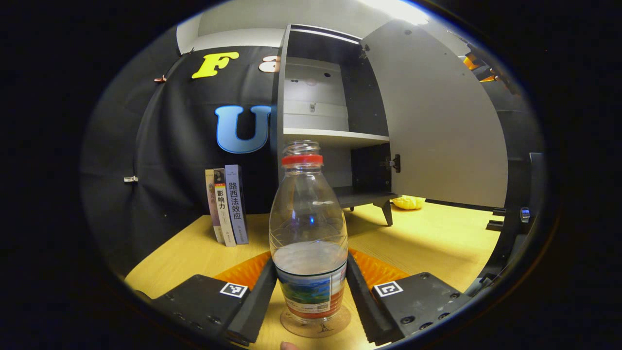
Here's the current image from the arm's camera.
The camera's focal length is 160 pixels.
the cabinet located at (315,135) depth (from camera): 38 cm.
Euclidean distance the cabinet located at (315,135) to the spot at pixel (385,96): 33 cm.
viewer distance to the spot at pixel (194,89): 59 cm.
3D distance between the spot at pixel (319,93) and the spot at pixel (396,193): 63 cm.
